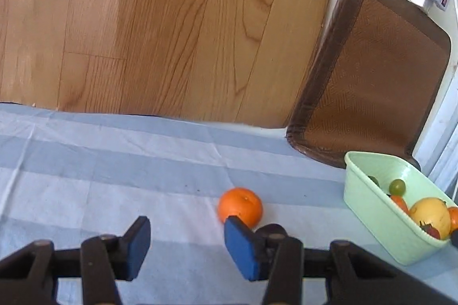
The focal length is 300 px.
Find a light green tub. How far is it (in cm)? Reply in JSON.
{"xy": [380, 218], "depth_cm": 27.2}
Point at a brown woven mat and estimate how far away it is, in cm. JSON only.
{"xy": [372, 71], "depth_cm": 43.0}
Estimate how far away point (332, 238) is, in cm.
26.7
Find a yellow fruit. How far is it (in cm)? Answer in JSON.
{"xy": [429, 216], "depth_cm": 26.0}
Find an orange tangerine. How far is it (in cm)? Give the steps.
Location: (240, 206)
Edges: (218, 202), (263, 210)
Span in pixels = √((263 − 218)² + (210 − 202)²) = 46 px
True span ≈ 3.9 cm
Depth = focal length × true span / span in pixels = 300 × 3.9 / 46 = 25.4 cm
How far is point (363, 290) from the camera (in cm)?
6.1
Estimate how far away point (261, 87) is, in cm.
43.8
